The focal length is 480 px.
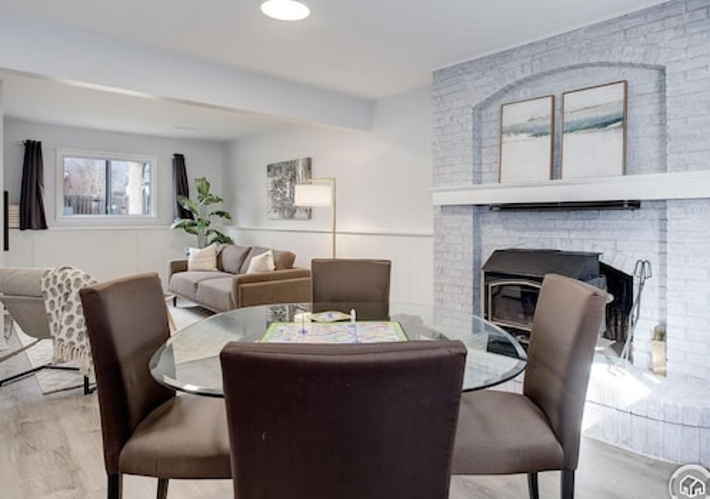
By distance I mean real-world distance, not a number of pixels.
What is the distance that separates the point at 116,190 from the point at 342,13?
5.37 meters

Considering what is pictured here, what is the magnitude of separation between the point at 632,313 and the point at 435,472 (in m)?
2.28

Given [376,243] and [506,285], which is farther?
[376,243]

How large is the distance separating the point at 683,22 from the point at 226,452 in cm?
299

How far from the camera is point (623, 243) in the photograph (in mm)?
2849

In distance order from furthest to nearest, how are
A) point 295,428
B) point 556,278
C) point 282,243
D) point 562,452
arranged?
point 282,243, point 556,278, point 562,452, point 295,428

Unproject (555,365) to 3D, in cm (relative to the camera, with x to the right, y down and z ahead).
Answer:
(69, 40, 162)

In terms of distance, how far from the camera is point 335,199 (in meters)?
5.22

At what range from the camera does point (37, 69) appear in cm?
306

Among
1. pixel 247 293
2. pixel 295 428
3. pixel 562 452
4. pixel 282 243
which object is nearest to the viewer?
pixel 295 428

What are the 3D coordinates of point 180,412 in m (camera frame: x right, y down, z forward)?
(-0.61, 0.57, 1.75)

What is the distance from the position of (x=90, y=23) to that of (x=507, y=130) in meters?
2.81

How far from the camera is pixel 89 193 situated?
678cm

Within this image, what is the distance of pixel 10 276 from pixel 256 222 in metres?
3.93

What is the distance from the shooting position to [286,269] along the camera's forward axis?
17.3ft

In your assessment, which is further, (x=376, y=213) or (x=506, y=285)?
(x=376, y=213)

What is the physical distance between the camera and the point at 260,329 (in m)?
2.16

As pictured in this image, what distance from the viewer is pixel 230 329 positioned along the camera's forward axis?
223cm

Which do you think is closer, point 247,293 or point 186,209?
point 247,293

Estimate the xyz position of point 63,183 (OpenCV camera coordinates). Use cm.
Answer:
(-379, -87, 652)

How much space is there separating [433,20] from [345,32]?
587 millimetres

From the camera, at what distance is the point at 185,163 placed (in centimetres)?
741

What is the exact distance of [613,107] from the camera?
2814 millimetres
